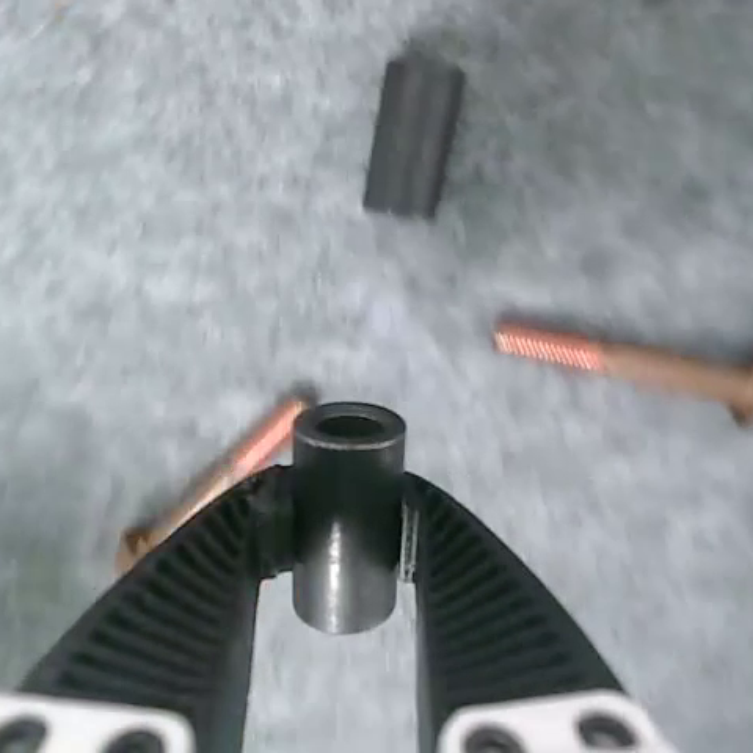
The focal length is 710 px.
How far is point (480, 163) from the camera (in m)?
0.173
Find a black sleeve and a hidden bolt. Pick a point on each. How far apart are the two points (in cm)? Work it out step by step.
Black sleeve: at (344, 461), depth ~ 11.7 cm
Hidden bolt: at (250, 452), depth ~ 19.4 cm
Gap across the image ~ 3.1 cm
Depth gap = 19.4 - 11.7 = 7.7 cm
Distance = sqrt(gap across the image**2 + depth gap**2) = sqrt(3.1**2 + 7.7**2) = 8.3 cm
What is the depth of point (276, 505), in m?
0.121
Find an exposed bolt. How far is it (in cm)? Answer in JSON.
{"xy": [639, 369], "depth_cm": 18.2}
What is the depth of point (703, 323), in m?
0.182
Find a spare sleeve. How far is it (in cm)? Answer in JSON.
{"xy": [414, 137], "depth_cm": 15.7}
